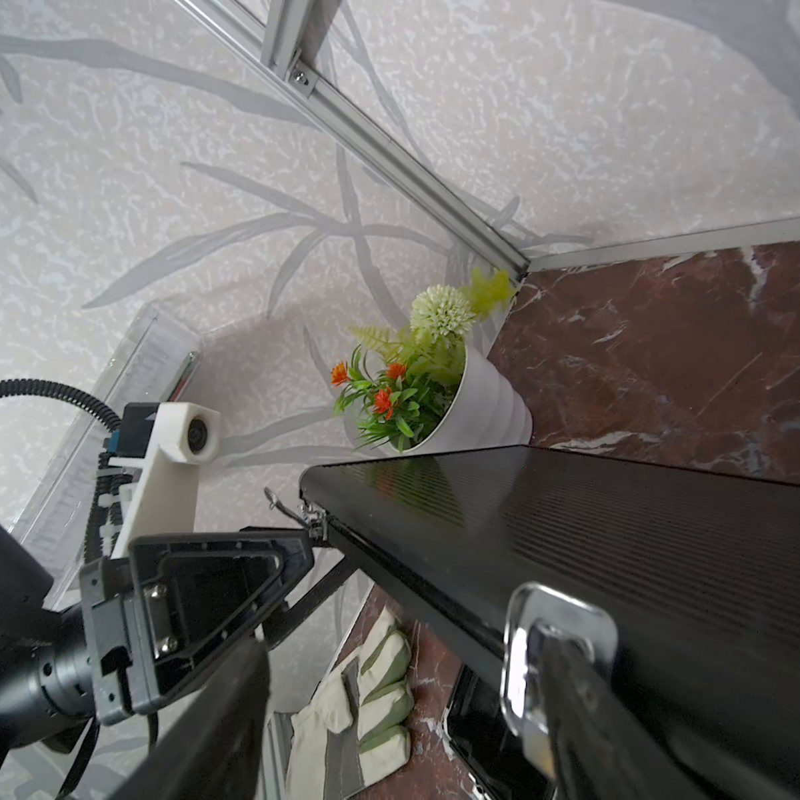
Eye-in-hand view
Q1. What's the left-right and up-down distance between where the gripper is pointing and the chrome latch located at (545,615) (m)?
A1. 0.03 m to the right, 0.01 m up.

Q2. how far from the white pot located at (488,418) are the gripper tips right now
(Unit: m)
A2. 0.35 m.

